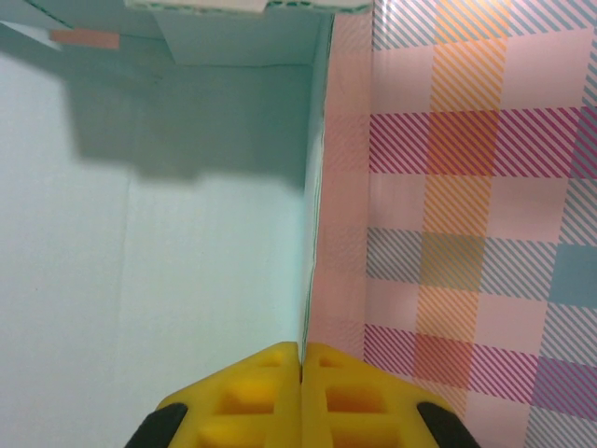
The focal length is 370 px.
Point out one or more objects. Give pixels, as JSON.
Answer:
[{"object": "box", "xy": [140, 261]}]

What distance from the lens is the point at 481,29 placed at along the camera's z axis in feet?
1.545

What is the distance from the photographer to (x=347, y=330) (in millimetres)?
514

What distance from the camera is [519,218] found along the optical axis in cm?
50.8

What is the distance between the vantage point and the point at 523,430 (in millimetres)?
580

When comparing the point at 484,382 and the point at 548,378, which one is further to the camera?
the point at 484,382

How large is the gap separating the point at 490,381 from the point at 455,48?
1.658 ft

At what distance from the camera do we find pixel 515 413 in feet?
1.896

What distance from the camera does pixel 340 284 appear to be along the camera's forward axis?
459mm

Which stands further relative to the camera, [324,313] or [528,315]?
[528,315]

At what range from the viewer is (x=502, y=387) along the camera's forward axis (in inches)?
22.68

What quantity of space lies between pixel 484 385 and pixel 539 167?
35.2cm

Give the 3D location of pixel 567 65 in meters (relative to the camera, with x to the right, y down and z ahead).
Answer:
(0.336, -0.196, 0.447)

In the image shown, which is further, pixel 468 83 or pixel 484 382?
pixel 484 382

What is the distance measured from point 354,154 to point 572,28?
29.6cm

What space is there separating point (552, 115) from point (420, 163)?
171mm

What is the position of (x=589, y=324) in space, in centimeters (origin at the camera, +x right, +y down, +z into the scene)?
(41.1, 13.8, 50.6)

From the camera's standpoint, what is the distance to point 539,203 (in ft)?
1.619
